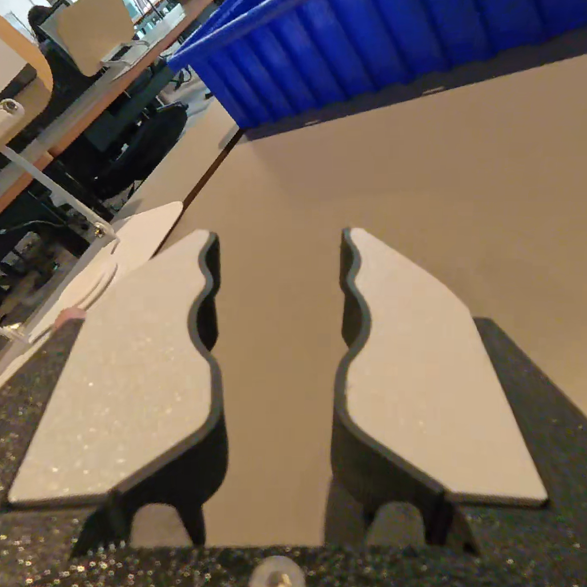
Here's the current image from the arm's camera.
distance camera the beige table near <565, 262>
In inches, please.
7.3

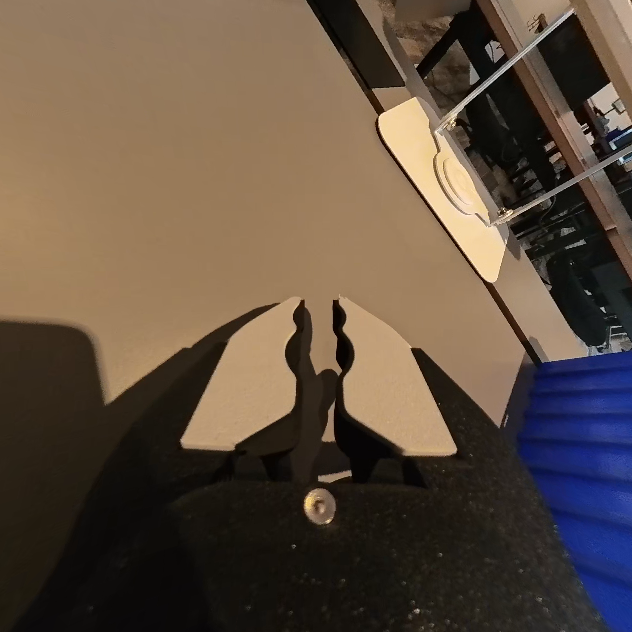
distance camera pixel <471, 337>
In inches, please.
10.3

